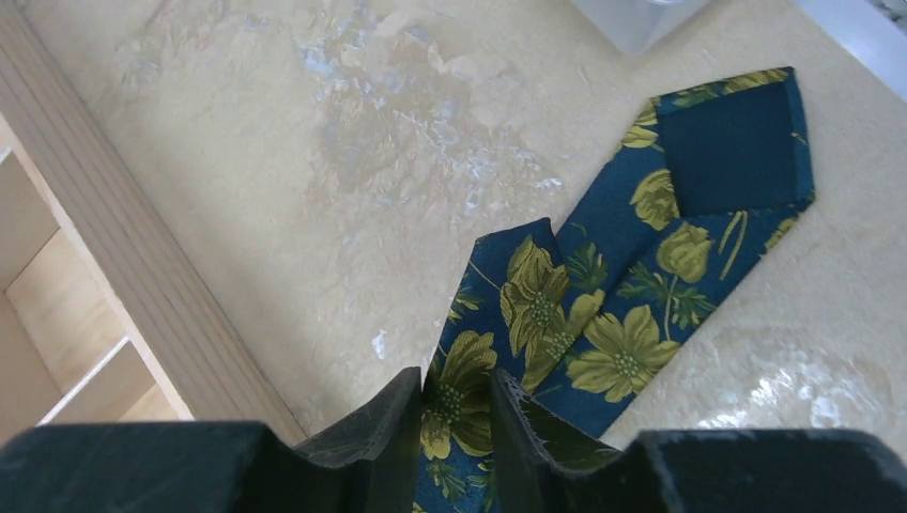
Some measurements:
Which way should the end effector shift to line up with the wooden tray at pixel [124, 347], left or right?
Left.
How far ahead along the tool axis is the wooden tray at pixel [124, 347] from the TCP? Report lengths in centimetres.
4 cm.
